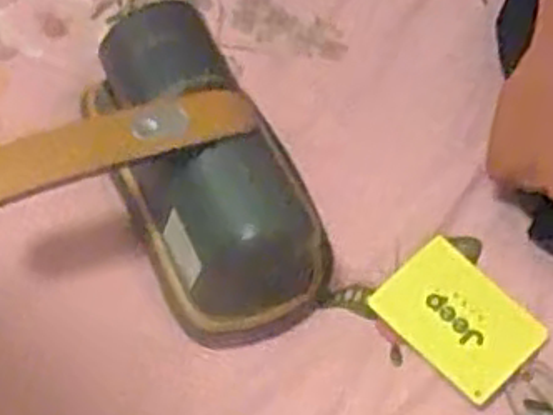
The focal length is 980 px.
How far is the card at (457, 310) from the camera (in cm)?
58.6
